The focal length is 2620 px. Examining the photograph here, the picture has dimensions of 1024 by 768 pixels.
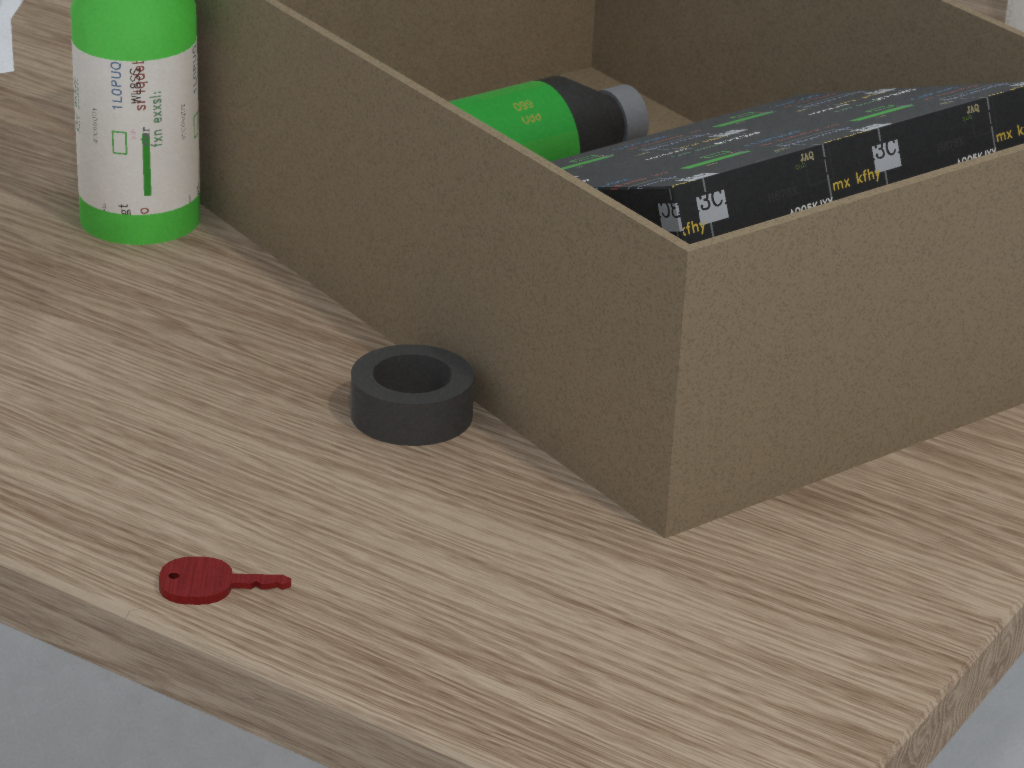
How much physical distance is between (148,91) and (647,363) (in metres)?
0.30

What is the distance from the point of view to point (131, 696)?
191.7 centimetres

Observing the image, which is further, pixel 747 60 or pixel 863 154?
pixel 747 60

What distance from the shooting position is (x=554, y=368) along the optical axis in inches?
39.92

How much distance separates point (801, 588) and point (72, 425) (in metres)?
0.30

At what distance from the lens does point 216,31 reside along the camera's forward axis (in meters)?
1.16

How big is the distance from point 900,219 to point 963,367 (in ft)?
0.30

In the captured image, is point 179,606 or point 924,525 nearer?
point 179,606

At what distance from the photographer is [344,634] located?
92.0 cm

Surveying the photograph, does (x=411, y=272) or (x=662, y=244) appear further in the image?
(x=411, y=272)

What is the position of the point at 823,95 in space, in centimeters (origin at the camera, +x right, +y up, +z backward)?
(14.1, 13.1, -118.8)

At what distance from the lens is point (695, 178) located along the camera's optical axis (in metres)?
0.99

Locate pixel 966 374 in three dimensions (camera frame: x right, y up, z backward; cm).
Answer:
(18.3, 0.4, -105.3)

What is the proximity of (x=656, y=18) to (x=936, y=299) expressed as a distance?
0.35 meters

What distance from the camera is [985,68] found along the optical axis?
1.14 metres

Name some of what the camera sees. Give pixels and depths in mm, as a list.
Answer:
- key [209, 580]: 940 mm

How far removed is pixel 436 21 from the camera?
4.273 feet

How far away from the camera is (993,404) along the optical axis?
1073 mm
